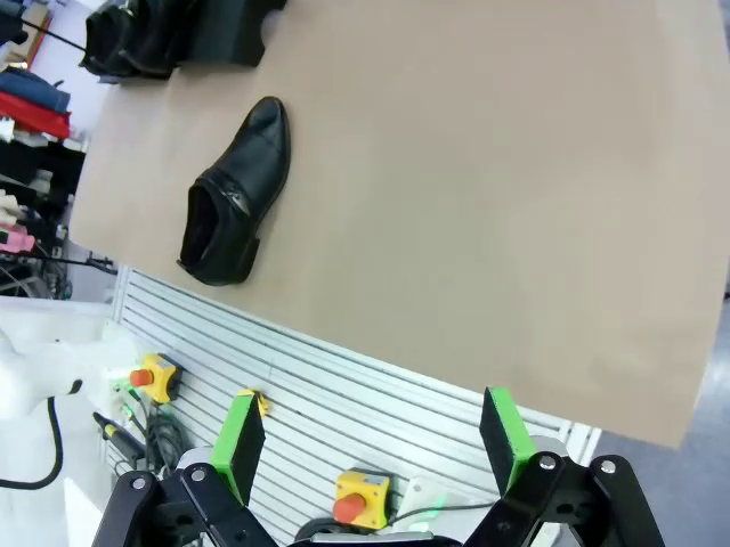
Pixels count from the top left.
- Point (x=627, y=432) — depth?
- 36.1 cm
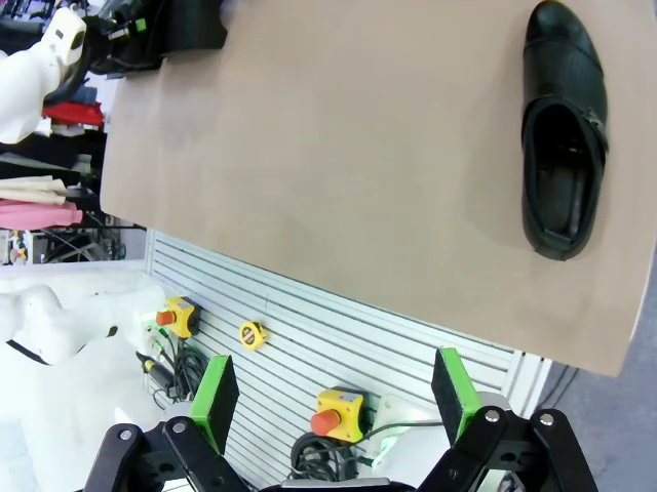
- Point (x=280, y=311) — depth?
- 72.9 cm
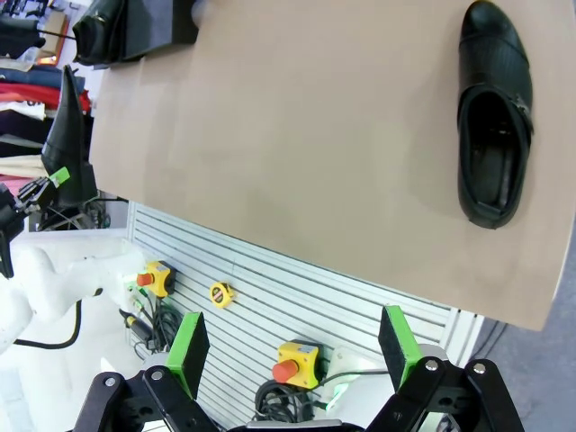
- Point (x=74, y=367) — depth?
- 178.4 cm
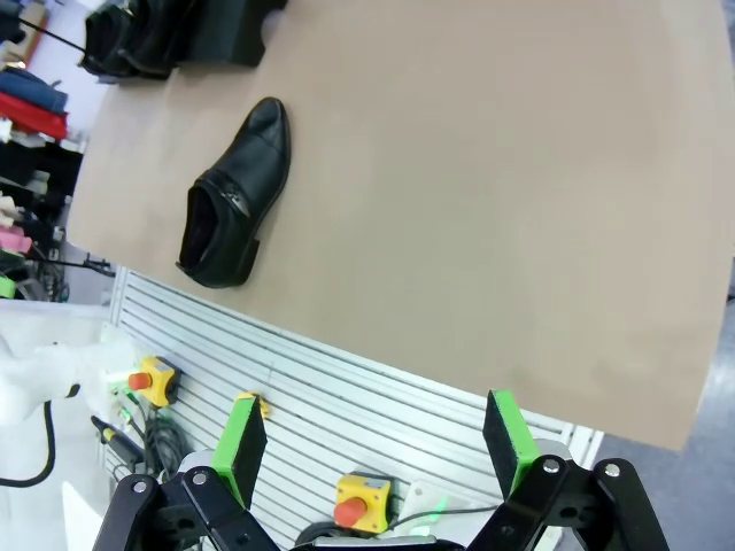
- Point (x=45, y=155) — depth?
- 135.4 cm
